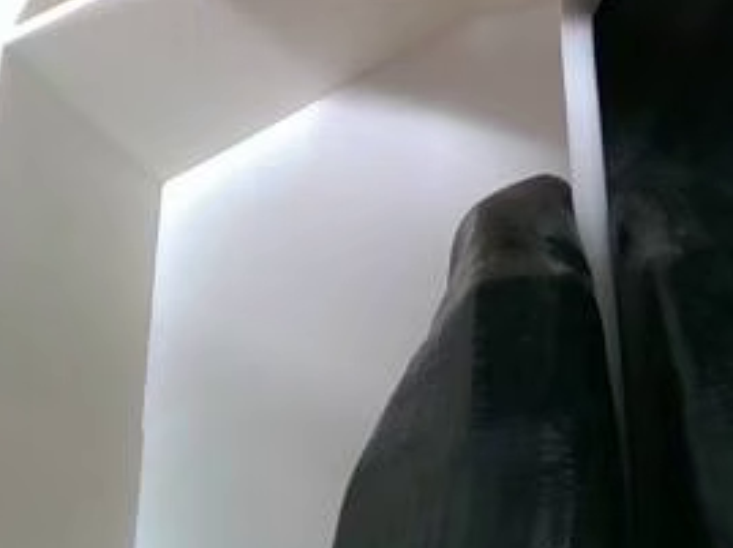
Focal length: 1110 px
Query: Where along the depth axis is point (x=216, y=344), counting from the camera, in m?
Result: 0.14 metres.
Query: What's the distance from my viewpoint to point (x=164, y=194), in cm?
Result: 15 centimetres.
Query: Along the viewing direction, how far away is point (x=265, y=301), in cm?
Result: 14 centimetres.
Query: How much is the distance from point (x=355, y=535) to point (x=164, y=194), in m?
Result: 0.09 metres.
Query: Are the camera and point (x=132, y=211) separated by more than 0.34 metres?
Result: Nope.
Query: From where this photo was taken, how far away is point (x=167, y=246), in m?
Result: 0.14 metres.
